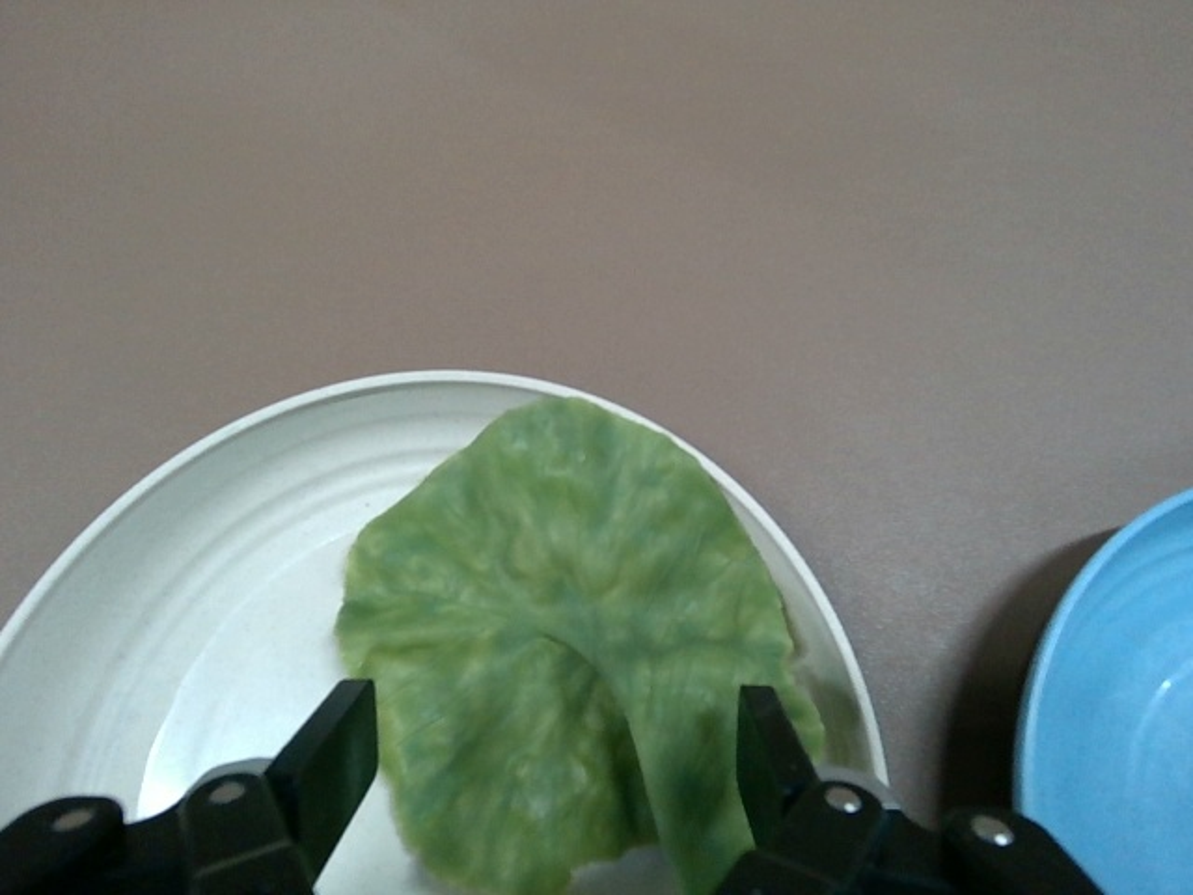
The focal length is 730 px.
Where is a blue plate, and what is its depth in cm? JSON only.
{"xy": [1104, 750], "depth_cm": 17.7}
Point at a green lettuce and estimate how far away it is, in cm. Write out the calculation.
Location: (562, 610)
Endpoints: (493, 421), (634, 846)
Size in pixels = √((634 − 493)² + (846 − 421)²) = 448 px
Actual size ≈ 10.7 cm
Depth = focal length × actual size ÷ size in pixels = 730 × 10.7 ÷ 448 = 17.4 cm
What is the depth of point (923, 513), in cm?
20.8
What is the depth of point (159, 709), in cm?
16.9
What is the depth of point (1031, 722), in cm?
16.0
